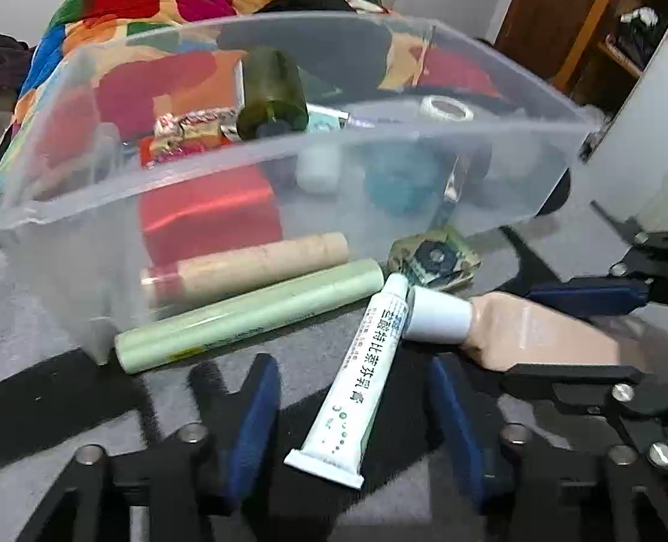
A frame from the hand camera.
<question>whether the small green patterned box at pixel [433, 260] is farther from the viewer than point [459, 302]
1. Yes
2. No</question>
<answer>1. Yes</answer>
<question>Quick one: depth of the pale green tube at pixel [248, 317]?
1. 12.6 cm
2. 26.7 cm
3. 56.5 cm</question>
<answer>1. 12.6 cm</answer>
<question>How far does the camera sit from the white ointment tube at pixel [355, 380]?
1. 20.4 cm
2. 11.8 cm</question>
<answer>2. 11.8 cm</answer>
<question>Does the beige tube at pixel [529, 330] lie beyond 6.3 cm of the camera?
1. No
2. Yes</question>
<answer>2. Yes</answer>
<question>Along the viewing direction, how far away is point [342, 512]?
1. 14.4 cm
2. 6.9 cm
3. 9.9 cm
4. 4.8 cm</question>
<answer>3. 9.9 cm</answer>
